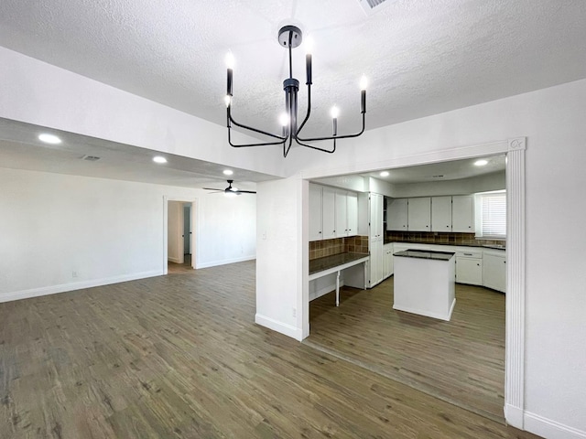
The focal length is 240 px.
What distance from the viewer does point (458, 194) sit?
609cm

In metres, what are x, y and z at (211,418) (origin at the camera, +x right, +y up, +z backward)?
(-0.65, -1.60, -1.93)

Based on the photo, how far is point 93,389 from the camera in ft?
7.38

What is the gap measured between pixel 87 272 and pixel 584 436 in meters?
7.78

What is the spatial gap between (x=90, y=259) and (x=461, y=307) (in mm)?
7841

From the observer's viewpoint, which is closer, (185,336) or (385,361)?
(385,361)

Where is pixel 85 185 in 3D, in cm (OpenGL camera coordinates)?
(-473, 78, -548)

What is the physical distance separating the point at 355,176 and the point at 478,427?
4.14 meters

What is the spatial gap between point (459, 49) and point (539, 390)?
8.06ft

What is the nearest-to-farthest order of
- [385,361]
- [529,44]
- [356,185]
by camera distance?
[529,44] < [385,361] < [356,185]

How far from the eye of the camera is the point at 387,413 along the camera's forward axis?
1.97 metres

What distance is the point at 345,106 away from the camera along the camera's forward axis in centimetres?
209

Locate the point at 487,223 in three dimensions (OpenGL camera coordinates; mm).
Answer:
(4868, -103, -6016)

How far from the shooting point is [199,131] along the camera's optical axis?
7.73ft

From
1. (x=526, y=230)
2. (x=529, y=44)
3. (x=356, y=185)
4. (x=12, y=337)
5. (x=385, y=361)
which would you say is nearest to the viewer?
(x=529, y=44)

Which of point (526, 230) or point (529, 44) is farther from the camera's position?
point (526, 230)

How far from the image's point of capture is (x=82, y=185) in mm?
5441

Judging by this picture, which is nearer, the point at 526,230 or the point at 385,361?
the point at 526,230

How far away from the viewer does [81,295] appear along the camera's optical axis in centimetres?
491

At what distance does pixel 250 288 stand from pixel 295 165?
342cm

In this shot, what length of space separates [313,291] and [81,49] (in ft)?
14.8

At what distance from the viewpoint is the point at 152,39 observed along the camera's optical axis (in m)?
1.31

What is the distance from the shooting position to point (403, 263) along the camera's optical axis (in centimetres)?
421
